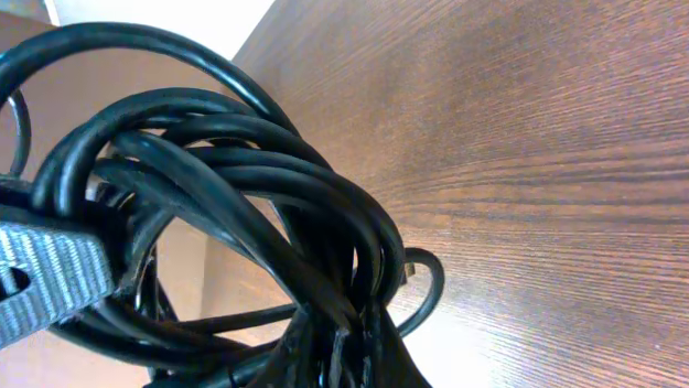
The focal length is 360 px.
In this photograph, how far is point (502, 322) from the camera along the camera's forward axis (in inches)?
8.51

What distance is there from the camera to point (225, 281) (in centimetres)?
73.8

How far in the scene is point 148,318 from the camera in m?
0.095

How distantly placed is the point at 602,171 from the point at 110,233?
0.209 metres

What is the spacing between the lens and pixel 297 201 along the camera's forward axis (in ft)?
0.291

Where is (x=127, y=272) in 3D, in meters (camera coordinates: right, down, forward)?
(-0.051, 0.018, 0.082)

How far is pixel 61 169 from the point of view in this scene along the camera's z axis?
2.92 inches

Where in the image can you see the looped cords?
(246, 205)

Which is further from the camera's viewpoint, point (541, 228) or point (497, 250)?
point (497, 250)

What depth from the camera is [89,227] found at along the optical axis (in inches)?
2.97

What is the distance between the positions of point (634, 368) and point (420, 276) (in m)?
0.137

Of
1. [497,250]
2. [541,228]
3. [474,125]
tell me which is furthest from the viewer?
[474,125]

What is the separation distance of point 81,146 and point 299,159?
0.155ft

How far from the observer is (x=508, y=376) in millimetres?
209

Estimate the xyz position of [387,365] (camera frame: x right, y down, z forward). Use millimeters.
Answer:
(7, 30, 62)

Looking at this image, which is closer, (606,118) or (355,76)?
(606,118)

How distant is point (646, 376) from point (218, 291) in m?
0.747

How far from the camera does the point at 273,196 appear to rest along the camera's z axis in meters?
0.088
